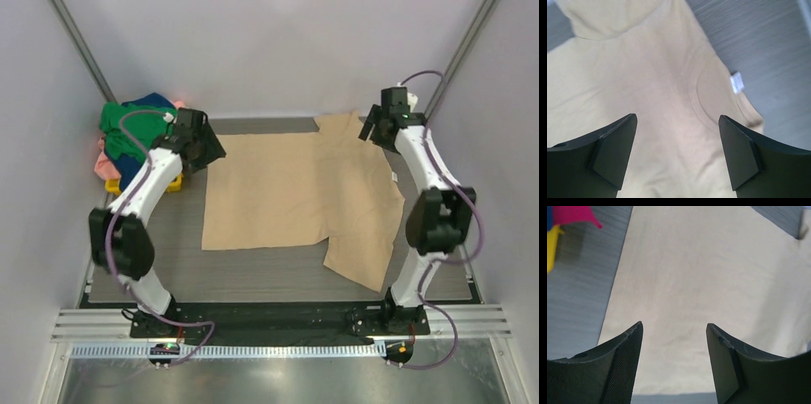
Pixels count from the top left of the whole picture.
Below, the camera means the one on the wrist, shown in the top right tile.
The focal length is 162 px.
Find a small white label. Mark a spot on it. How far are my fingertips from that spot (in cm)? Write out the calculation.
Where the fingertips would meet: pixel (676, 118), depth ≈ 14.9 cm
Small white label: pixel (737, 82), depth ≈ 30.4 cm
Forward = object depth - fingertip depth = 30.4 - 14.9 = 15.5 cm
Right of the fingertips ≈ 11.2 cm
Down from the fingertips ≈ -4.8 cm
Distance = √(forward² + right² + down²) = √(15.5² + 11.2² + (-4.8)²) = 19.7 cm
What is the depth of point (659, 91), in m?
0.321
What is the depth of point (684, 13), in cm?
29.7
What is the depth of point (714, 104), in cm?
31.3
